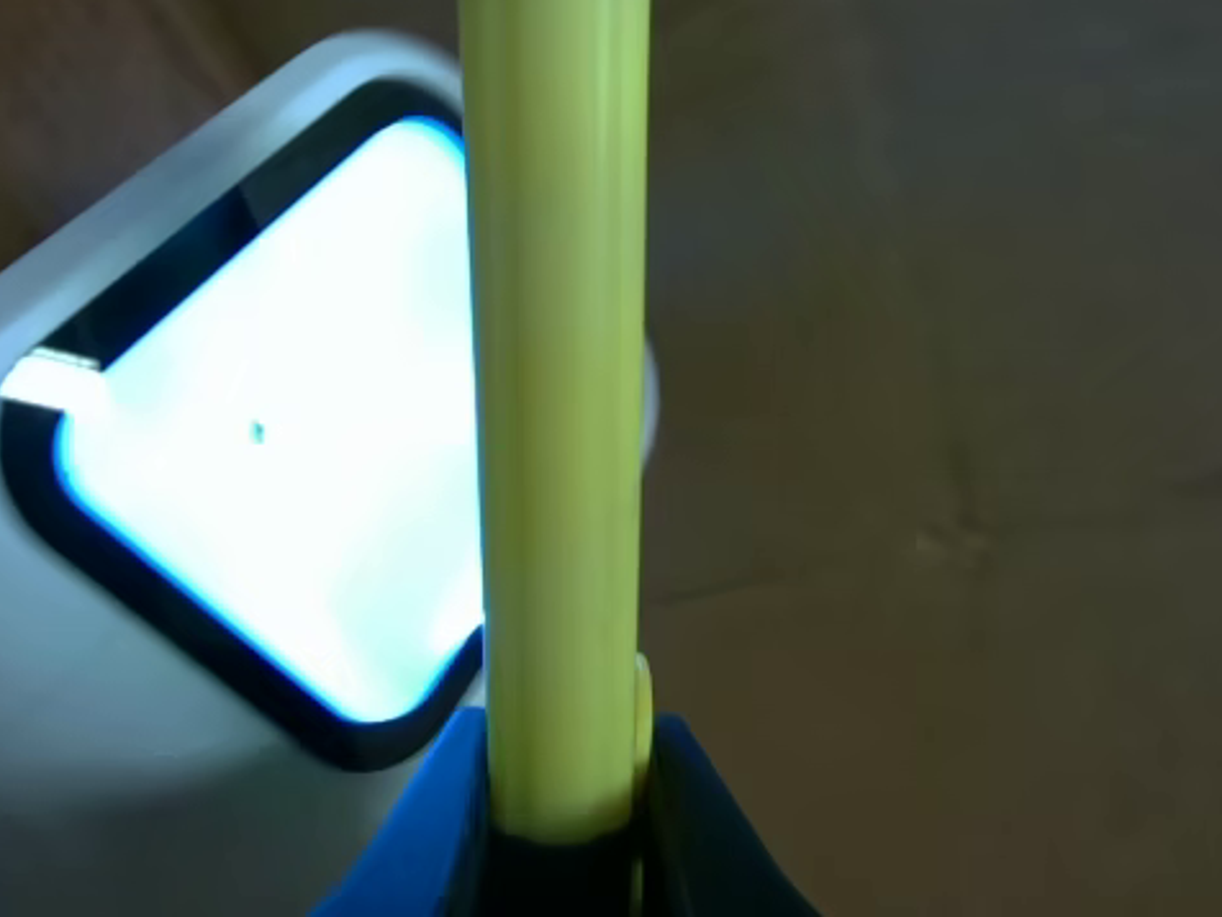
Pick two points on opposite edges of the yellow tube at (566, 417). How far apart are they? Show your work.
Real span ≈ 1.3 cm
Endpoints: (481, 417), (637, 417)
Span in the image = 637 - 481 = 156 px
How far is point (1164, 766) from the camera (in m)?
0.219
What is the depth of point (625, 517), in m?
0.071
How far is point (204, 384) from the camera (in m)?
0.096
